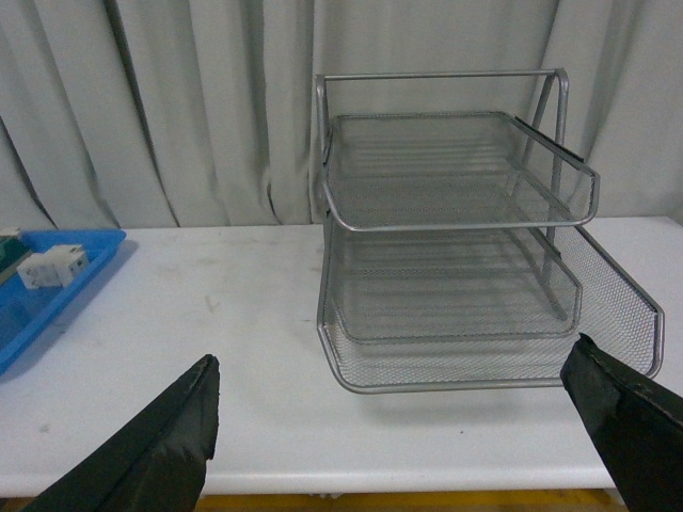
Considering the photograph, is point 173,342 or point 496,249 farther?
point 496,249

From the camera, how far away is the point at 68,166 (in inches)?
26.44

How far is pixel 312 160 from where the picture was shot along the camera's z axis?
654 mm

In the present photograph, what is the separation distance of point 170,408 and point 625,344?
0.34m

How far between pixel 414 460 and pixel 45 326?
18.01 inches

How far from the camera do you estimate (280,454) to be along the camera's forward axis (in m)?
0.37

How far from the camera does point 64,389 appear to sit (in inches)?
17.42

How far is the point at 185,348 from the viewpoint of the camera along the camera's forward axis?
494mm

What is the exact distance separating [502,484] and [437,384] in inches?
4.97

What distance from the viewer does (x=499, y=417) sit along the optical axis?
0.40m

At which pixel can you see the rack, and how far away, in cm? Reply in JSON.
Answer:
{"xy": [459, 384], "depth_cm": 30.2}

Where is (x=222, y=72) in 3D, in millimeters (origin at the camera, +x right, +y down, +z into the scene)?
(-164, -260, 580)

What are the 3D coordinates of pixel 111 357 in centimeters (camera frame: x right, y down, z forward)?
(-26.3, 11.0, 48.1)

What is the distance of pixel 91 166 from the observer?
2.219 feet

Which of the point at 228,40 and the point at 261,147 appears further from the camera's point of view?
the point at 261,147

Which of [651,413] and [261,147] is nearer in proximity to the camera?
[651,413]

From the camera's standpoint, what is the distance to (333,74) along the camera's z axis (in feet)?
1.98

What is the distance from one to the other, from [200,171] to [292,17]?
10.64 inches
